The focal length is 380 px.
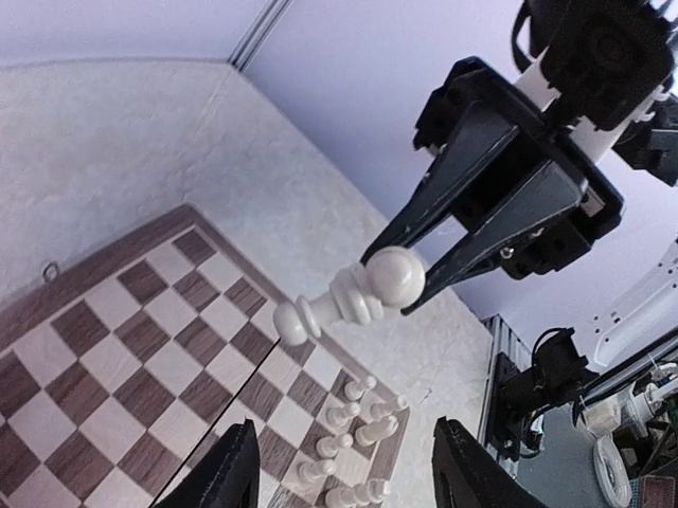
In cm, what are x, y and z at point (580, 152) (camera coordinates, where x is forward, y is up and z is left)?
(13.2, 4.3, -10.1)

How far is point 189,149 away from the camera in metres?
0.406

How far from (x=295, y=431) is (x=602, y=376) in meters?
0.713

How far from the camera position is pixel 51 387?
0.158 m

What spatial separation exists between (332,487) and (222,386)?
107 millimetres

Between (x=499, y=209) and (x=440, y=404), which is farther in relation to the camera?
(x=440, y=404)

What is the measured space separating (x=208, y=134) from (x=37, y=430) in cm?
39.9

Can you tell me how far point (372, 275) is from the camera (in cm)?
9.9

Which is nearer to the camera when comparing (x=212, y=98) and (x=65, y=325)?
(x=65, y=325)

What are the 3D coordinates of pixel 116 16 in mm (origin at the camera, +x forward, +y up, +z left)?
(382, 333, 313)

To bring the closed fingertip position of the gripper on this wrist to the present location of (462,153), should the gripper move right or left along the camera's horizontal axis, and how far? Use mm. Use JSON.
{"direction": "right", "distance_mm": 43}

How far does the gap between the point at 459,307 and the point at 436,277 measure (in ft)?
1.670

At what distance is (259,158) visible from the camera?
0.492 metres

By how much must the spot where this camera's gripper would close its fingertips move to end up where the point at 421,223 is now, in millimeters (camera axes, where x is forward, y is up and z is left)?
(32, 61, -26)

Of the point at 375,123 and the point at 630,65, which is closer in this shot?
the point at 630,65

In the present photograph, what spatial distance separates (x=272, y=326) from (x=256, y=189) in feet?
0.678

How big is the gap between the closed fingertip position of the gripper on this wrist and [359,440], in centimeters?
20.4

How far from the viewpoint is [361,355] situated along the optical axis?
1.248 ft

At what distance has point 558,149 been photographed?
13.1cm

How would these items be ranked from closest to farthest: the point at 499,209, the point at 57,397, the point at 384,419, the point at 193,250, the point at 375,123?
the point at 499,209 < the point at 57,397 < the point at 384,419 < the point at 193,250 < the point at 375,123

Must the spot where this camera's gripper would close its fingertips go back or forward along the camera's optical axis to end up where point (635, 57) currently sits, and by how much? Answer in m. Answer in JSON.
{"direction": "back", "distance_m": 0.026}

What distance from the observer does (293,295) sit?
1.226 ft

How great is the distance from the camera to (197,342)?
0.244 meters

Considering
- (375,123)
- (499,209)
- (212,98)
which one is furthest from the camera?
(375,123)

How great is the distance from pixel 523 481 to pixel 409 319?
0.288 meters

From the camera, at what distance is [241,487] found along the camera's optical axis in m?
0.081

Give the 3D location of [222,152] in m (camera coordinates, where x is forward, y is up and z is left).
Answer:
(0.447, 0.129, 0.148)
